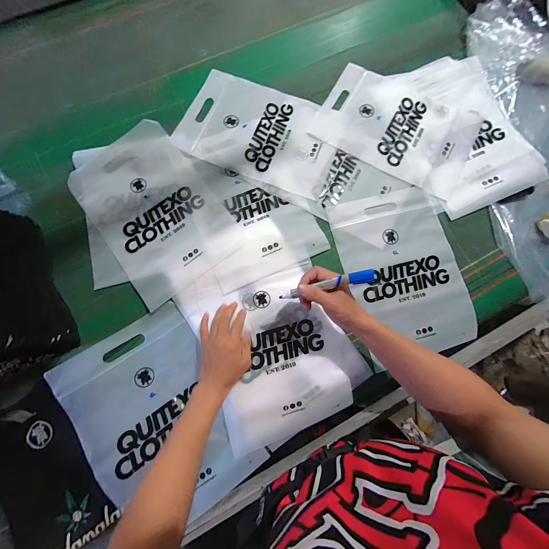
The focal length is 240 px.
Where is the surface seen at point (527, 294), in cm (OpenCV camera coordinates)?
(56.7, 4.6, 54.2)

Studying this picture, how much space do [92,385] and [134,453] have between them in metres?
0.143

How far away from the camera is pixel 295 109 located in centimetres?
60.4

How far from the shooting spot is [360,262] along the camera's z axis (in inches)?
20.97

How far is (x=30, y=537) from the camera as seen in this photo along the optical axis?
0.406 meters

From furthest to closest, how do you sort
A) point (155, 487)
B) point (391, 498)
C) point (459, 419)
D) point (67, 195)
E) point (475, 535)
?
point (67, 195) > point (459, 419) > point (155, 487) > point (391, 498) > point (475, 535)

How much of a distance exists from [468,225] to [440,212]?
2.85 inches

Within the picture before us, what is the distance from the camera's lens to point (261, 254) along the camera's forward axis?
0.518 meters

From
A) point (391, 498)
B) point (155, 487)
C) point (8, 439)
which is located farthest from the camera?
point (8, 439)

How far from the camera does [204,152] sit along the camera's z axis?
0.568 meters

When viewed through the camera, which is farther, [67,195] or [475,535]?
[67,195]

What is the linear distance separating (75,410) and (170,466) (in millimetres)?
239

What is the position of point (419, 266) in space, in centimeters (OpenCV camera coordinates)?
(32.0, -1.8, 53.4)

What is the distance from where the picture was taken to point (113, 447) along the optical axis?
1.390 feet

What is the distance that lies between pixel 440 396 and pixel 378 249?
0.301 metres

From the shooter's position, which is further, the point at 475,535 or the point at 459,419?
the point at 459,419

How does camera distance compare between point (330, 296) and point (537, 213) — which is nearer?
point (330, 296)

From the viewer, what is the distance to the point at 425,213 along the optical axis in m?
0.563

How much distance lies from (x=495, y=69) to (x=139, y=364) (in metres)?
1.097

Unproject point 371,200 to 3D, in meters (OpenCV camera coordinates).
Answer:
(0.226, -0.173, 0.564)

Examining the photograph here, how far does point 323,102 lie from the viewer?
0.613 metres

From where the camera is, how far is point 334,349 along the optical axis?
490 mm

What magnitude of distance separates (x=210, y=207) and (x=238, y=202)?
0.065m
